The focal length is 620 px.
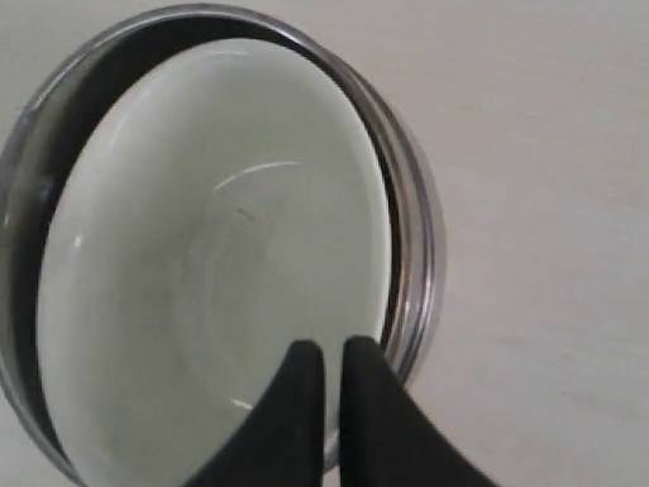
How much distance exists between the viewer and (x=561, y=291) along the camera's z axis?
0.203 metres

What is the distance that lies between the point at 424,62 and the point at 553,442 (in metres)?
0.136

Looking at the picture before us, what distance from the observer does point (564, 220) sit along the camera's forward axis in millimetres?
203

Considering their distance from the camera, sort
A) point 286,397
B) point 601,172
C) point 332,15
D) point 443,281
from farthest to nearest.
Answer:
point 332,15 > point 443,281 > point 601,172 > point 286,397

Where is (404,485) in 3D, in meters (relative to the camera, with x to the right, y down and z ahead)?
(0.009, 0.027, 0.071)

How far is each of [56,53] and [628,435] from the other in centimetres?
28.9

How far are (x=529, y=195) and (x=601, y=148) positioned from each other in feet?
0.087

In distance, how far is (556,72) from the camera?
0.206m

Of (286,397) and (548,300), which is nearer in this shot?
(286,397)

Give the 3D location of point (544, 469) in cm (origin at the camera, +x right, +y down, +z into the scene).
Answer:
(7.0, 7.2, 20.3)

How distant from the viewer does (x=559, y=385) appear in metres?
0.202

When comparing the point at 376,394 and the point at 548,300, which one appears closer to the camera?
the point at 376,394

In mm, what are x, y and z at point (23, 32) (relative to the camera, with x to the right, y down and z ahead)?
(-149, -105, 311)

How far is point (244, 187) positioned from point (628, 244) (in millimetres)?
130

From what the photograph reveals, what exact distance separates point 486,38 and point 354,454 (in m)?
0.176

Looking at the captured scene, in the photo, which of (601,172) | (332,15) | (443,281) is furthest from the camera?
(332,15)

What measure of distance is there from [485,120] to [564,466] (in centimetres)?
11.6

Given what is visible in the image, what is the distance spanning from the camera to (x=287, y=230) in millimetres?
225

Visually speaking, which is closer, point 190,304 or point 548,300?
point 548,300

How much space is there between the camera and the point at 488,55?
0.216 m

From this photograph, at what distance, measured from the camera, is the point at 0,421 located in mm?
304

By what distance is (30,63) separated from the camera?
0.308 metres

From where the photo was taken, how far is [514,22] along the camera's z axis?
0.213 metres
